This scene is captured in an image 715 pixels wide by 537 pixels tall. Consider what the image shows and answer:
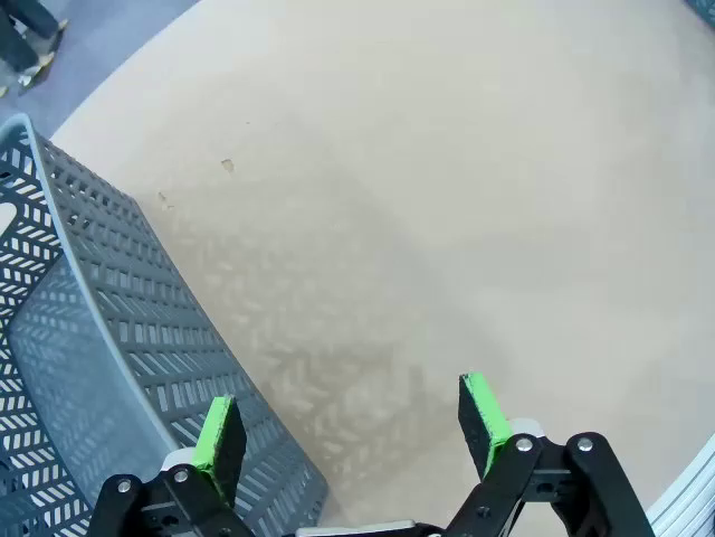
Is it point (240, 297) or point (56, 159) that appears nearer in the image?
point (56, 159)

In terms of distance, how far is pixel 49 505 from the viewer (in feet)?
0.694

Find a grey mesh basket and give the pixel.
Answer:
(101, 336)

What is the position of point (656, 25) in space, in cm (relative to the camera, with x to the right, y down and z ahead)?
(29.7, -24.5, 26.1)

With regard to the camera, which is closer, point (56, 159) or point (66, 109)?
point (56, 159)

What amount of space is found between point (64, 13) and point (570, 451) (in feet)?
9.507

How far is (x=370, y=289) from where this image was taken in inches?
10.10

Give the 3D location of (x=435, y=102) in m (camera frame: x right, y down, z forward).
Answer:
(0.057, -0.123, 0.270)

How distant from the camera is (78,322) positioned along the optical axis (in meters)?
0.274

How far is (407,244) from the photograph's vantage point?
25.8 cm

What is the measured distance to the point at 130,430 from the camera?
0.842ft

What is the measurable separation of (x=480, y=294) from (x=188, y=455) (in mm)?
199

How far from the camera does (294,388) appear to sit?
0.253 meters

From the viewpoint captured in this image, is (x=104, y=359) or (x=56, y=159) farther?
(x=104, y=359)

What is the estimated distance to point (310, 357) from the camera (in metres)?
0.255

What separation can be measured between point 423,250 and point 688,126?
10.51 inches

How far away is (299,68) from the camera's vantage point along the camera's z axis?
0.943 feet

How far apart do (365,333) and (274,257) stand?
0.079 m
